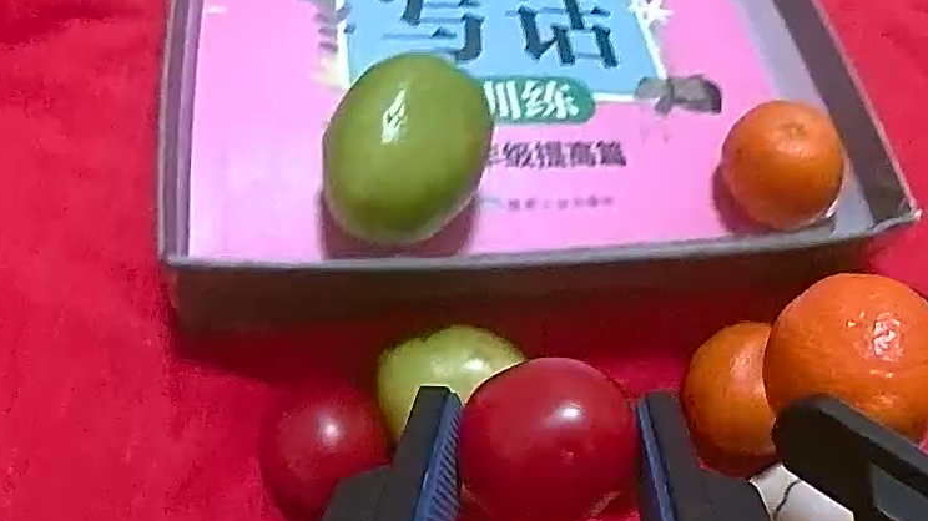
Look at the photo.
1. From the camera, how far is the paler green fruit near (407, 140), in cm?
18.6 centimetres, roughly.
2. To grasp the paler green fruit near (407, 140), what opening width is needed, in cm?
Best guess: 4.1 centimetres.
